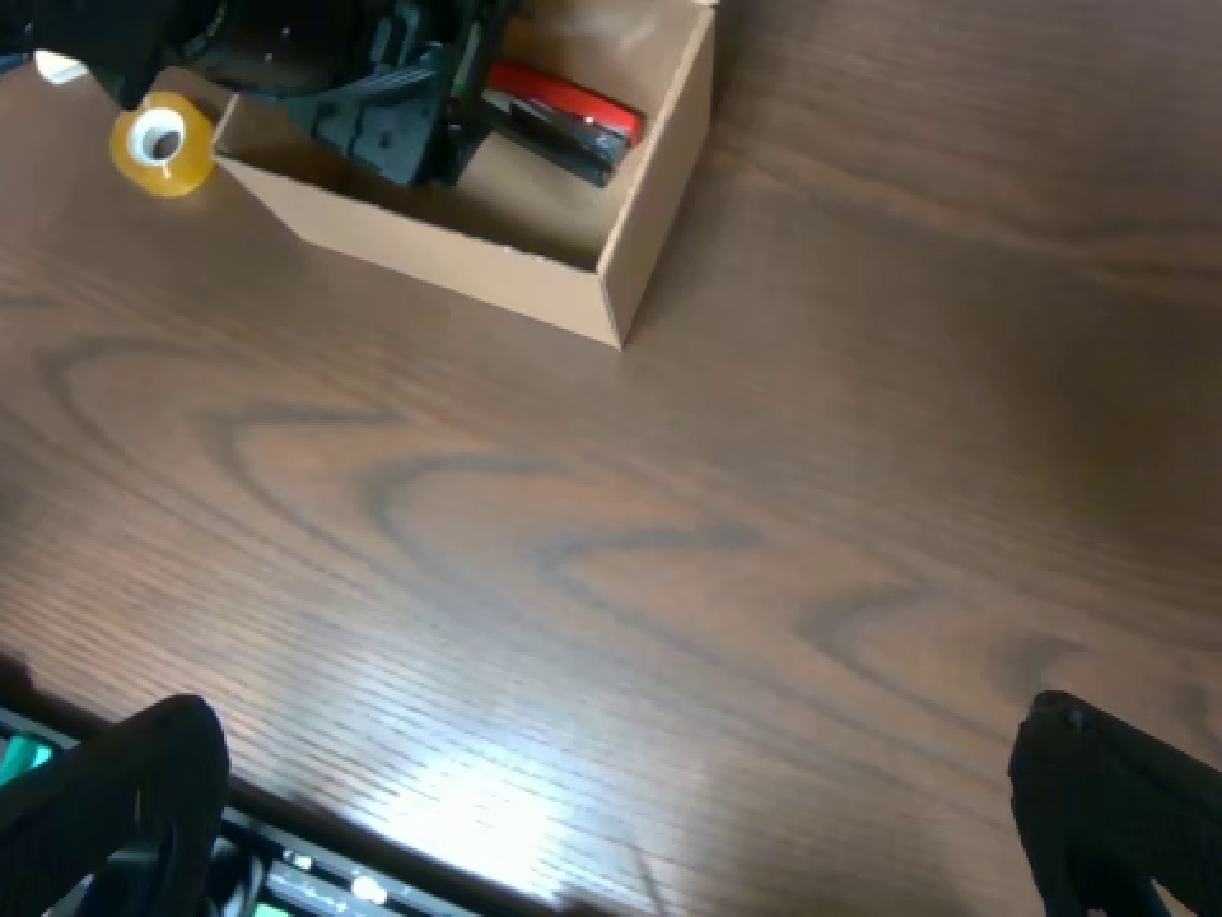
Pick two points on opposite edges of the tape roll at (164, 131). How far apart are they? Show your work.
Physical span ~ 5.5 cm
Edges: (133, 182), (195, 109)
Span in the image = sqrt((195 - 133)**2 + (182 - 109)**2) = 96 px
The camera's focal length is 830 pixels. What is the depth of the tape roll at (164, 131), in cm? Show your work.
Depth = focal length * physical span / span in the image = 830 * 5.5 / 96 = 47.6 cm
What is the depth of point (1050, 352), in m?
0.413
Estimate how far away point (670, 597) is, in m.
0.411
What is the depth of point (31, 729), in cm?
41.2
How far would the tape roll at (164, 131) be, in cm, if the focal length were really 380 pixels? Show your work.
Depth = focal length * physical span / span in the image = 380 * 5.5 / 96 = 21.8 cm
